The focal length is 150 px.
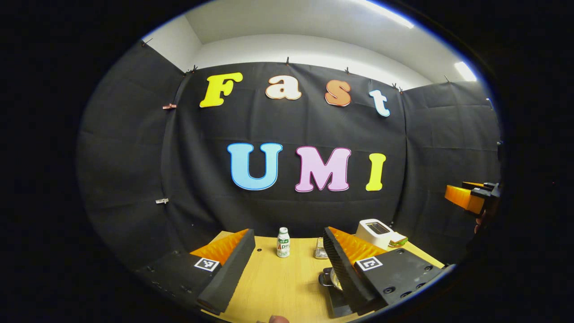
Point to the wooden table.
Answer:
(278, 287)

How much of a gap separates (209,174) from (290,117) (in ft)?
2.116

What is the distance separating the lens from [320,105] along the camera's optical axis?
2.805 ft

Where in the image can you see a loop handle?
(324, 279)

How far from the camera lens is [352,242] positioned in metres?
0.100

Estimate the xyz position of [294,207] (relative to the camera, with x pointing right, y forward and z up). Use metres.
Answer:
(0.050, 0.854, -0.301)

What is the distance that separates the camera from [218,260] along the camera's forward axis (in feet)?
0.239

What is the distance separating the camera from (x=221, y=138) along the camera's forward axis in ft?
2.654

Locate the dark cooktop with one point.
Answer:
[337, 308]

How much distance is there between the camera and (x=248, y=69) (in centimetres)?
81.8

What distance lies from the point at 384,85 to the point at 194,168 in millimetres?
1746

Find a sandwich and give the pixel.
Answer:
(398, 241)

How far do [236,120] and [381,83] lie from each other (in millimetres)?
1310

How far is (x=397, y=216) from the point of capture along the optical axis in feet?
2.825

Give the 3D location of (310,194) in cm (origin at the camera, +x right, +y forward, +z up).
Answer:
(14.7, 85.9, -21.1)

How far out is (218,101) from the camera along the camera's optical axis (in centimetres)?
79.1

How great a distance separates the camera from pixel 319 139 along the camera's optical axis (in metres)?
0.861

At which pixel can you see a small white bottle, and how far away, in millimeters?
(283, 242), 562 millimeters

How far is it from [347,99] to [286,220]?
40.35 inches
